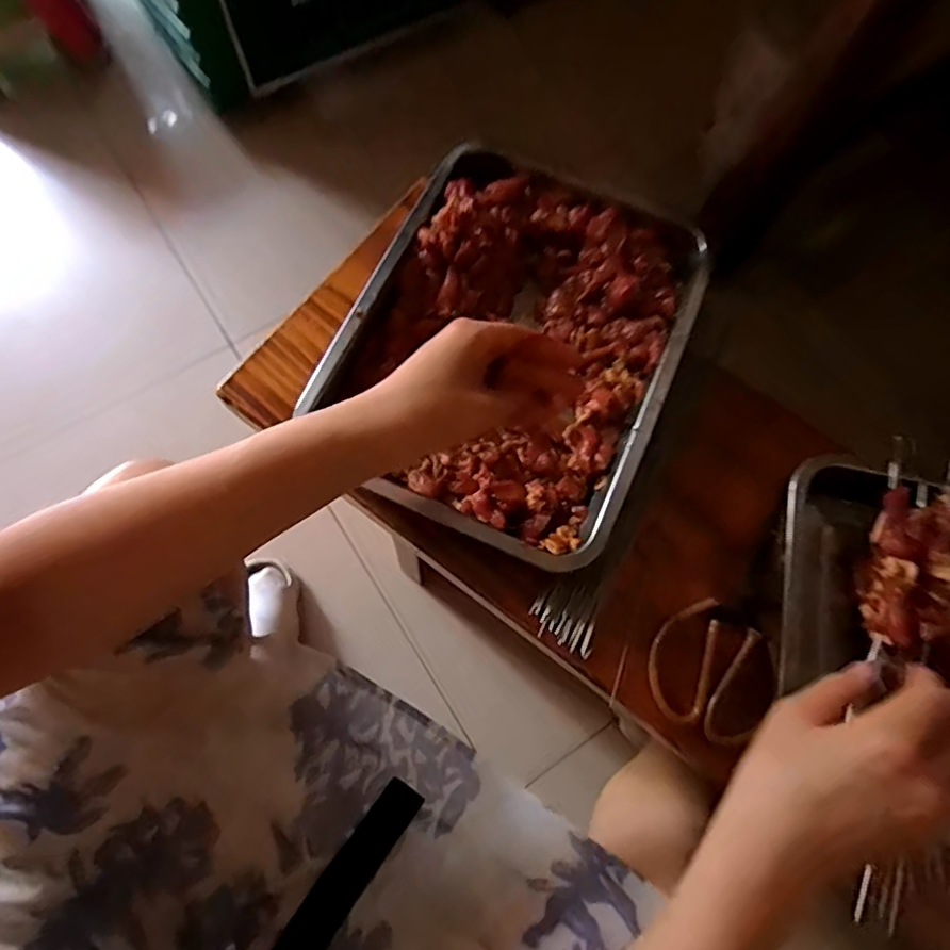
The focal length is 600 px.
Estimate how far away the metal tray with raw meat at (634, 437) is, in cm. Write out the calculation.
Edges: (583, 180), (431, 519)
Actual size ≈ 32.1 cm
Apparent size = √((583 − 431)² + (519 − 180)²) = 372 px
Depth = focal length × actual size ÷ apparent size = 600 × 32.1 ÷ 372 = 51.8 cm
